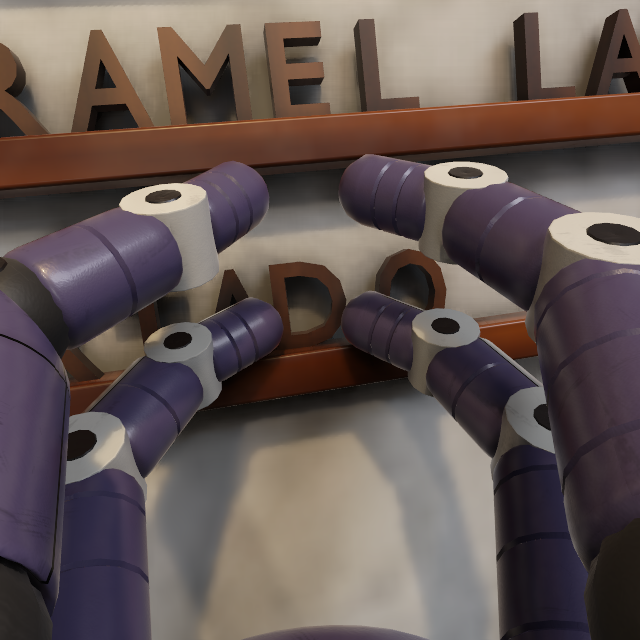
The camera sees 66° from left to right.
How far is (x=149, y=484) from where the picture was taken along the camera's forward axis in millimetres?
239

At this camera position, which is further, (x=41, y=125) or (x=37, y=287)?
(x=41, y=125)

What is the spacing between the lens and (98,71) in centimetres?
19.8

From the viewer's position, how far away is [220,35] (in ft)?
0.722

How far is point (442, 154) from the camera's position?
0.746ft

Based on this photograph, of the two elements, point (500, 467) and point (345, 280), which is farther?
point (345, 280)

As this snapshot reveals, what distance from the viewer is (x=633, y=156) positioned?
0.263m

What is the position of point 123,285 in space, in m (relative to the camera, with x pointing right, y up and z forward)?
(-0.051, 0.009, 0.127)

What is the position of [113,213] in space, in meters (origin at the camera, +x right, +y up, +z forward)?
(-0.057, 0.029, 0.135)

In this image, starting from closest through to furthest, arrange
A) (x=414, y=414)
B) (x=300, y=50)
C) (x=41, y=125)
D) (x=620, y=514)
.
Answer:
1. (x=620, y=514)
2. (x=41, y=125)
3. (x=300, y=50)
4. (x=414, y=414)

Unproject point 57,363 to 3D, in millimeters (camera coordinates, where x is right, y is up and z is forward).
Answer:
(-52, -9, 98)

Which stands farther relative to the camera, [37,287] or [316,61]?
[316,61]

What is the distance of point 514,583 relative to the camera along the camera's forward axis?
11.2cm

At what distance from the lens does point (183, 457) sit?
240 mm

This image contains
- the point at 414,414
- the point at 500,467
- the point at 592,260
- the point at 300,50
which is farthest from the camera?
the point at 414,414

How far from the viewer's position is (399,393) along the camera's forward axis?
0.256 m

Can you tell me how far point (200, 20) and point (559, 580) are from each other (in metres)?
0.244

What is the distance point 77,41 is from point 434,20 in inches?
6.44

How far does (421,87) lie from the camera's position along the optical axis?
23.9 centimetres

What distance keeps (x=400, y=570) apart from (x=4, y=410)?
0.248 meters

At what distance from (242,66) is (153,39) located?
0.044 m

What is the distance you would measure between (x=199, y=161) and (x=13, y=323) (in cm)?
12.7

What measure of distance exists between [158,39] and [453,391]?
0.640ft
